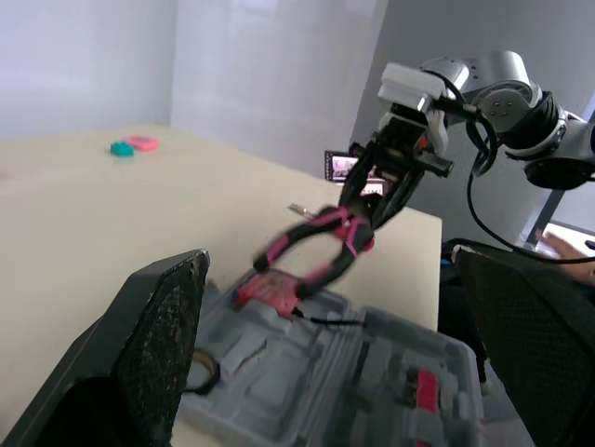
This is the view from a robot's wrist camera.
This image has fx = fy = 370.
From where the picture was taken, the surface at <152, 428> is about 0.064 m away.
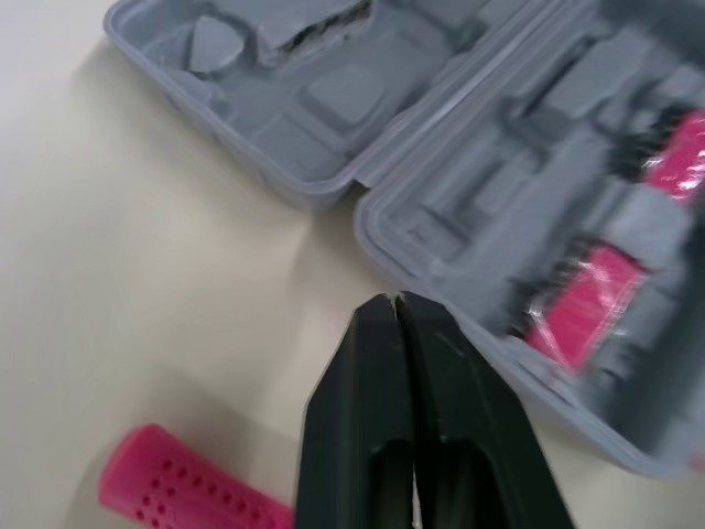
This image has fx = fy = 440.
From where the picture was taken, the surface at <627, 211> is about 0.157 m away.
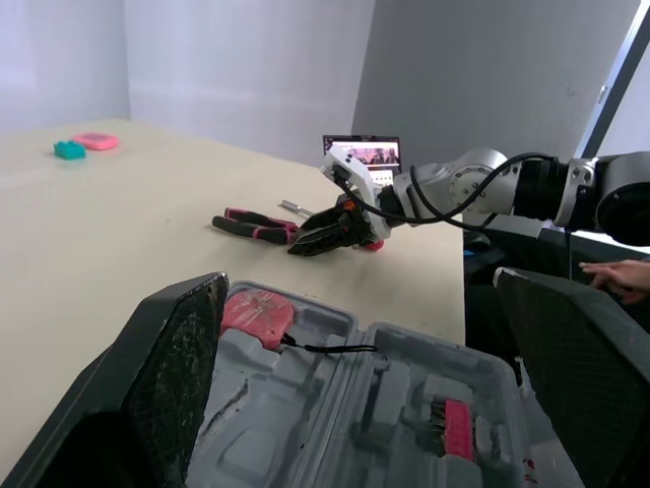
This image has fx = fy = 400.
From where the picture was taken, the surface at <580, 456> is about 0.070 m away.
